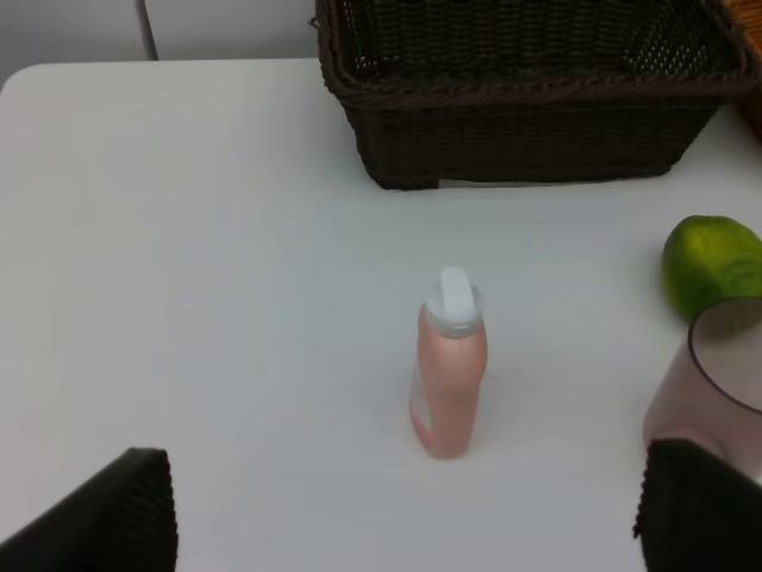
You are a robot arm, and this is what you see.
the mauve cup left/right of gripper: right
closest to fingertips between the bottle and the green fruit: the bottle
the dark brown basket at x=461, y=89 in-plane gripper correction: right: 1.8 inches and up: 0.5 inches
the dark brown basket at x=461, y=89 ahead of fingertips along the gripper's axis: 14.2 inches
